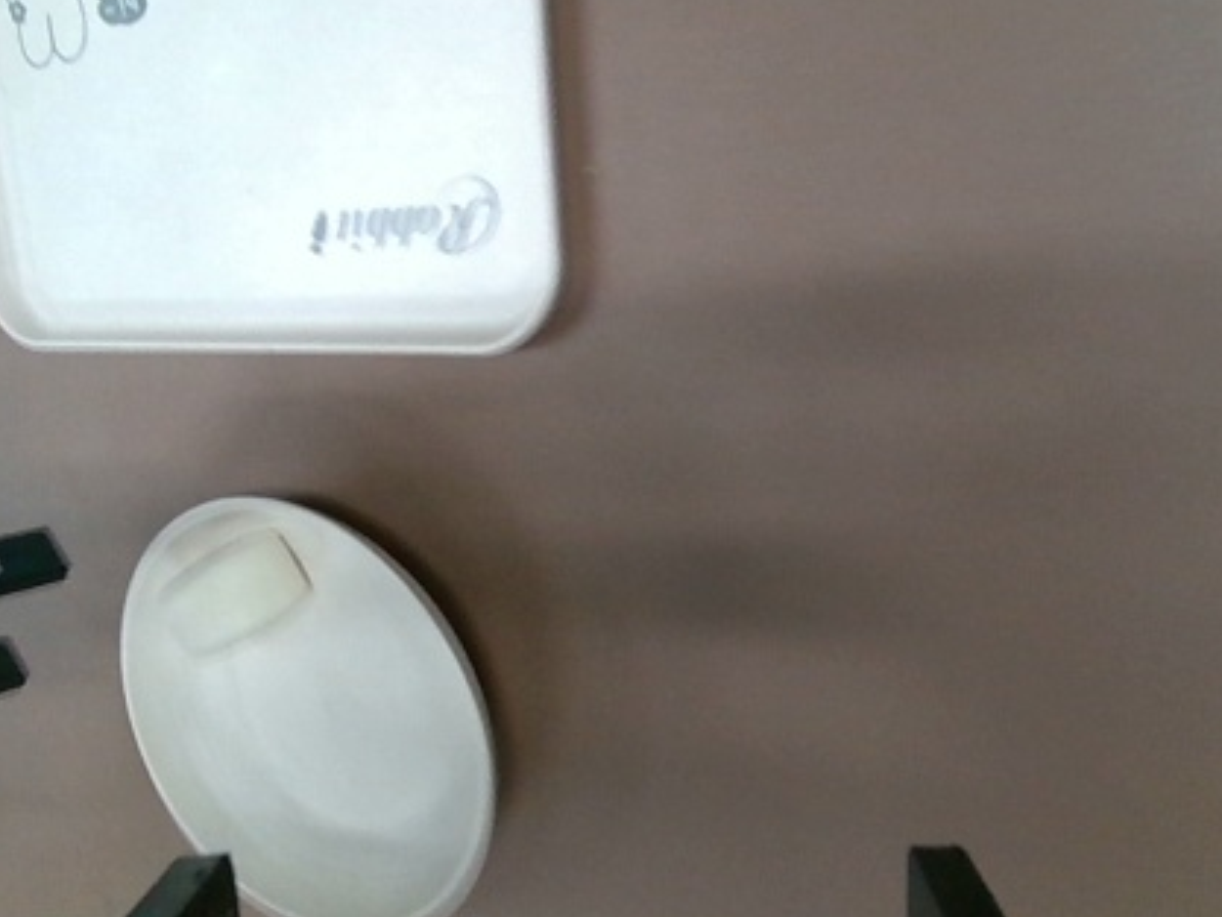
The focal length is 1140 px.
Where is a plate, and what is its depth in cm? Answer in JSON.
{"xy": [335, 760], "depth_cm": 49.8}
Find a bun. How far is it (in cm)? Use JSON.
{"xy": [230, 590], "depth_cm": 48.1}
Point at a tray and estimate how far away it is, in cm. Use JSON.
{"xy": [250, 42], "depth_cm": 43.0}
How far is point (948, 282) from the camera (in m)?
0.34
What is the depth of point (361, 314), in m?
0.43
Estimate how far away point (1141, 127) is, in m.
0.31
